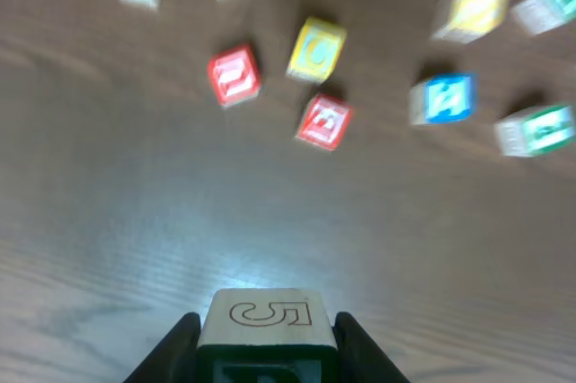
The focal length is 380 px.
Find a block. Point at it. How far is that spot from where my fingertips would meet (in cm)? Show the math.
Where the fingertips would meet: pixel (256, 336), depth ~ 9.5 cm
Block: pixel (265, 353), depth ~ 7.4 cm
Ahead = object depth - fingertip depth = 7.4 - 9.5 = -2.1 cm
Right of the fingertips ~ 0.2 cm
Down from the fingertips ~ -0.4 cm
Total distance = sqrt(ahead**2 + right**2 + down**2) = sqrt((-2.1)**2 + 0.2**2 + (-0.4)**2) = 2.1 cm
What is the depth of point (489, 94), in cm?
29.2
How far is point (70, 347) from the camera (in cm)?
33.4
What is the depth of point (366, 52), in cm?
28.7
